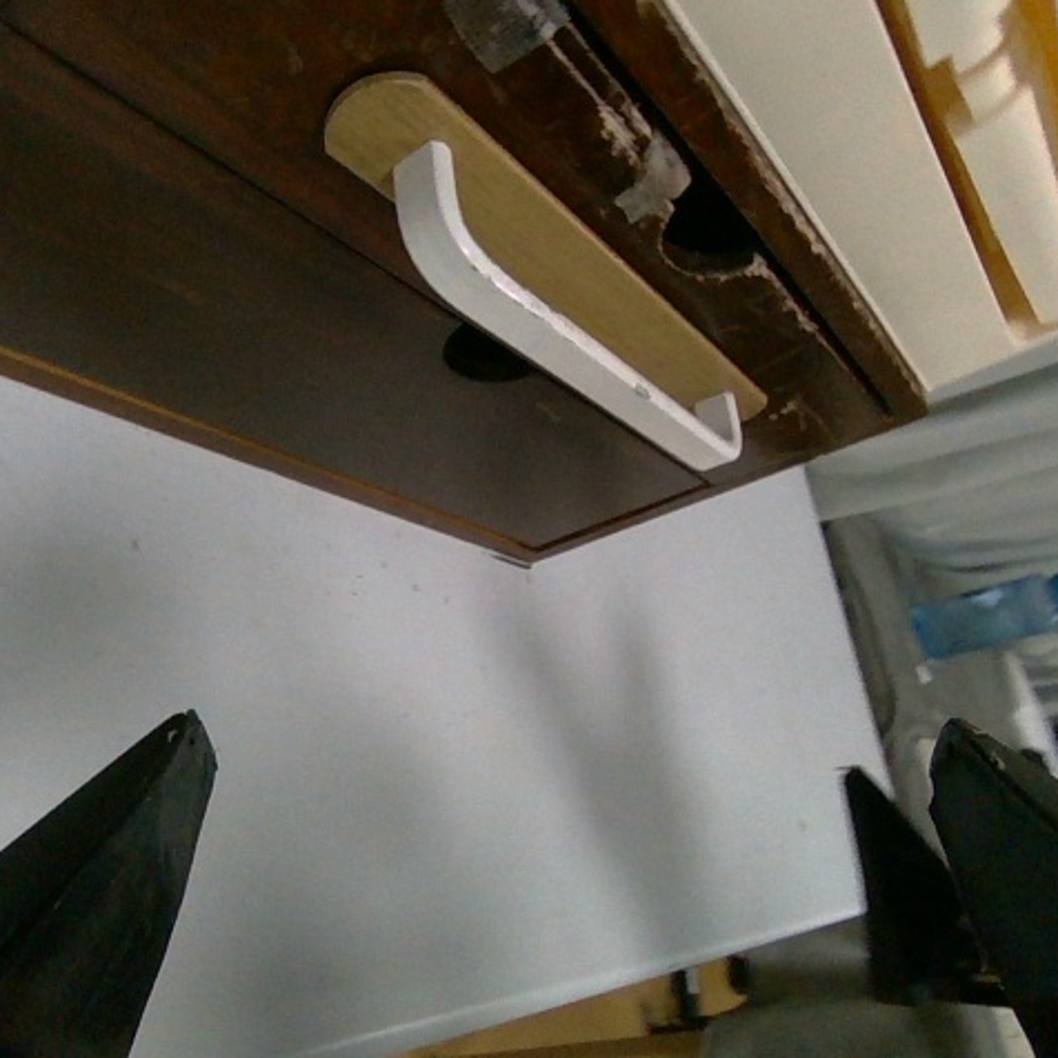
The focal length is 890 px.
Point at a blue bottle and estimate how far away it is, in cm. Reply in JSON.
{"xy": [1007, 616], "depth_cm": 92.9}
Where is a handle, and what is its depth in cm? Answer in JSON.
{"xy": [541, 327], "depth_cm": 22.1}
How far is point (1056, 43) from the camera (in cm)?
20.3
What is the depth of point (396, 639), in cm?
38.4
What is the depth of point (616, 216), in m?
0.231
